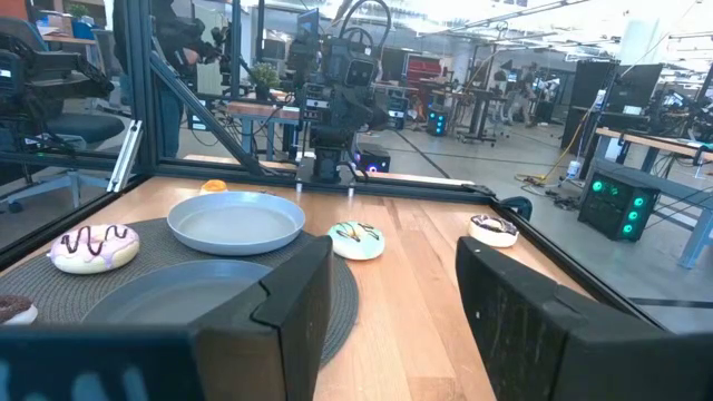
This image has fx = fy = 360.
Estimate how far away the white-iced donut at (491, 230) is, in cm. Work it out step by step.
True span ≈ 7.6 cm
Edges: (470, 223), (516, 239)
Span in pixels = √((516 − 470)² + (239 − 223)²) = 49 px
Depth = focal length × true span / span in pixels = 360 × 7.6 / 49 = 55.8 cm
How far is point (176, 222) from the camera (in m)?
0.507
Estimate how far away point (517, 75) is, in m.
4.609
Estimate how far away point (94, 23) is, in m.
3.522
